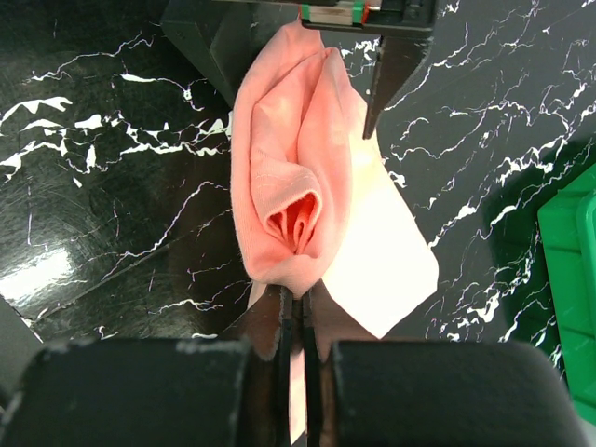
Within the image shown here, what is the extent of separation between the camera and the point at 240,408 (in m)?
0.036

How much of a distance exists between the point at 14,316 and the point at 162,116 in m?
0.144

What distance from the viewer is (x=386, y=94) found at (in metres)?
0.194

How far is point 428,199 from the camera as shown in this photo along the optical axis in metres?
0.353

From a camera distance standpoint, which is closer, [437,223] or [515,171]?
[437,223]

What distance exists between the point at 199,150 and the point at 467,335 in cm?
34.4

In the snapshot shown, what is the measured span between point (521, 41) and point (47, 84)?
0.452 metres

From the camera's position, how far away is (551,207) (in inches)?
16.97

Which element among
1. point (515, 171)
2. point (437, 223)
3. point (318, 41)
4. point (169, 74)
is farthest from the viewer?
point (515, 171)

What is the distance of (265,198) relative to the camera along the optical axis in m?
0.143

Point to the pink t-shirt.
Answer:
[290,158]

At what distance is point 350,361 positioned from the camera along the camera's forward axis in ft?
0.110

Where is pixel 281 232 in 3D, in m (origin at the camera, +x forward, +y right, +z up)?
(0.135, -0.007, -0.002)

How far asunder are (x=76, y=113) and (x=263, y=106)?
0.357 ft

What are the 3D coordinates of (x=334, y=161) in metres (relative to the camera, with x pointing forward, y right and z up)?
(0.175, 0.016, 0.032)

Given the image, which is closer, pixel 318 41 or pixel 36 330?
pixel 36 330

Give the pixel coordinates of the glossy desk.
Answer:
(42,280)

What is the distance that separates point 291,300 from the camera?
0.108 meters

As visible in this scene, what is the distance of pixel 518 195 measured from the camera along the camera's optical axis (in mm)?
425
